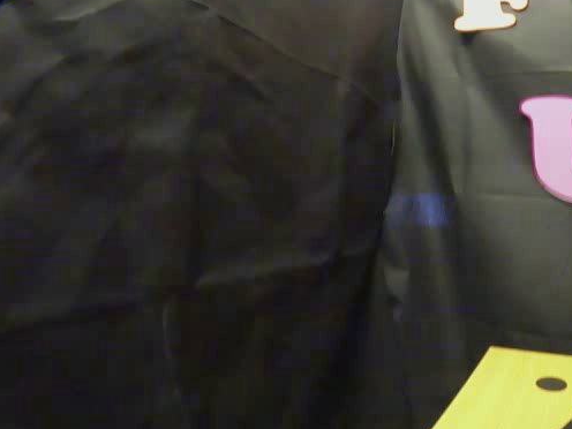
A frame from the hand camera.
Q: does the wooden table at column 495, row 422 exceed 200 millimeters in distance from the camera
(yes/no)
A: yes
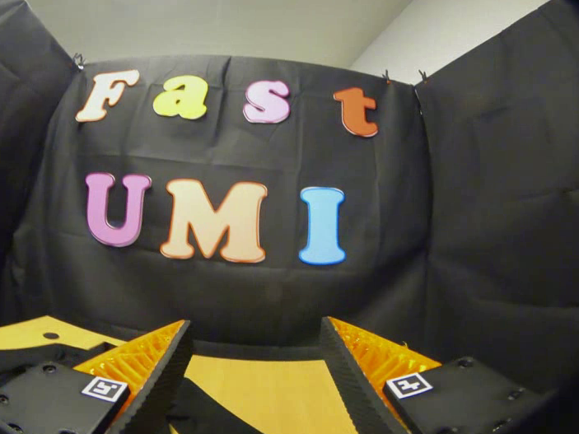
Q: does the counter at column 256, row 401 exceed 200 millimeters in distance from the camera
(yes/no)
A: yes
